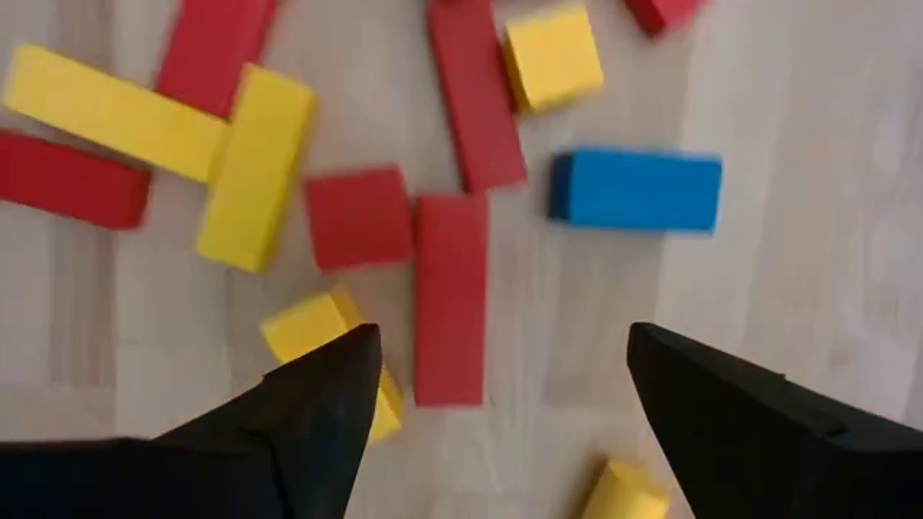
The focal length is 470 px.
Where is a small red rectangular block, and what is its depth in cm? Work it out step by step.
Location: (62, 180)
Edge pixels: (60, 215), (78, 150)
Span in pixels = √((78 - 60)² + (215 - 150)²) = 67 px
Actual span ≈ 2.6 cm
Depth = focal length × actual span / span in pixels = 470 × 2.6 / 67 = 18.2 cm
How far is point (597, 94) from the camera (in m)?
0.201
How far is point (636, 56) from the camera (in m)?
0.201
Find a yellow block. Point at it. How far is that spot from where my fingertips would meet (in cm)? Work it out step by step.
Where the fingertips would meet: at (508, 341), depth ≈ 10.9 cm
Yellow block: at (59, 92), depth ≈ 16.8 cm
Ahead = object depth - fingertip depth = 16.8 - 10.9 = 5.9 cm
Right of the fingertips ≈ -15.8 cm
Down from the fingertips ≈ -8.0 cm
Straight-line distance = √(ahead² + right² + down²) = √(5.9² + (-15.8)² + (-8.0)²) = 18.7 cm
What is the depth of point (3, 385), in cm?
19.5
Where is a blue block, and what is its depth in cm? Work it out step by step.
Location: (620, 189)
Edge pixels: (634, 228), (637, 152)
Span in pixels = √((637 - 634)² + (228 - 152)²) = 76 px
Actual span ≈ 2.9 cm
Depth = focal length × actual span / span in pixels = 470 × 2.9 / 76 = 17.9 cm
